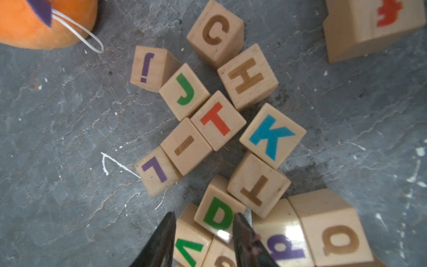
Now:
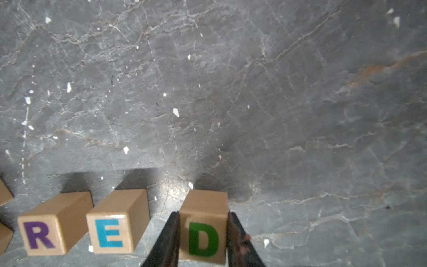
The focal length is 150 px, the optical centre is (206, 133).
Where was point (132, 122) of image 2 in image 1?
out of view
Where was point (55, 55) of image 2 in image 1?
out of view
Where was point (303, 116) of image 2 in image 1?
out of view
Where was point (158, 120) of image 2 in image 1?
out of view
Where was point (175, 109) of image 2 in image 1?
out of view
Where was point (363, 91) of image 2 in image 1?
out of view
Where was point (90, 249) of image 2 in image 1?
out of view
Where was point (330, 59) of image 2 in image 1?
out of view
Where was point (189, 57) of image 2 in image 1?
out of view
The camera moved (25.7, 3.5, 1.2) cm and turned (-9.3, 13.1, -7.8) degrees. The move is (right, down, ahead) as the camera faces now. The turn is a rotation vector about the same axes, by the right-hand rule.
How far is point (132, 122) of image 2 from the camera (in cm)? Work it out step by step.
In image 1: out of view, so can't triangulate
Estimated depth: about 11.7 cm
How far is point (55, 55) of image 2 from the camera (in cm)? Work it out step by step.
In image 1: out of view, so can't triangulate
Estimated depth: about 11.2 cm
